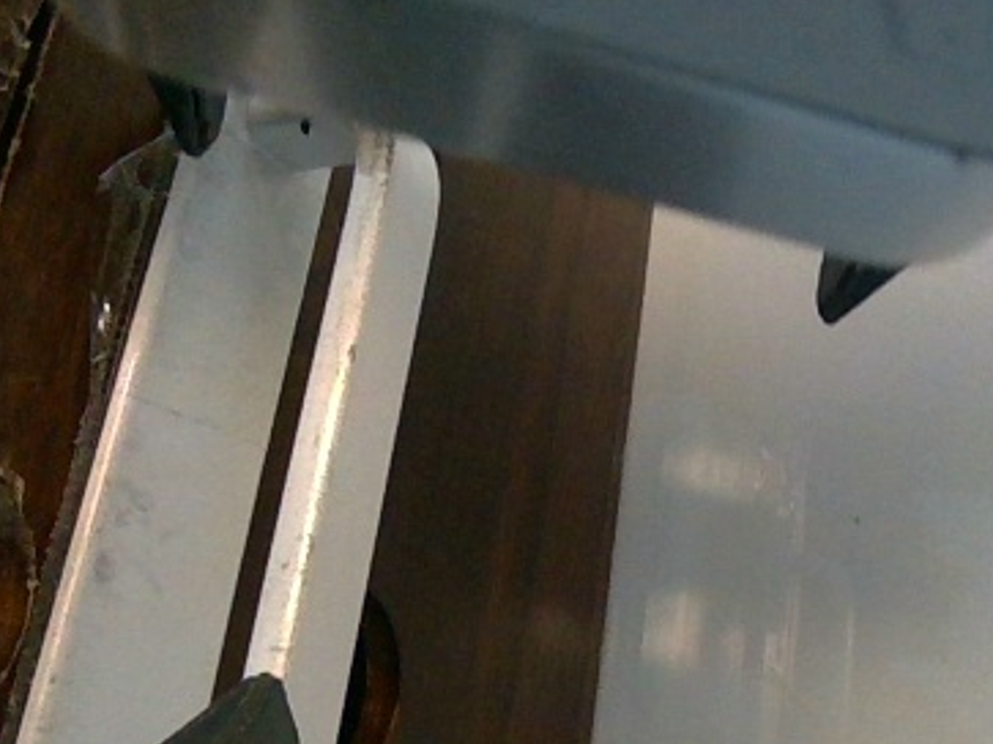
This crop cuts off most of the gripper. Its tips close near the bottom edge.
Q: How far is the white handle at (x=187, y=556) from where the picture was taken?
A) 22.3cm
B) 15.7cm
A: B
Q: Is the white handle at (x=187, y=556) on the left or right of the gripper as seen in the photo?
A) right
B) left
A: B
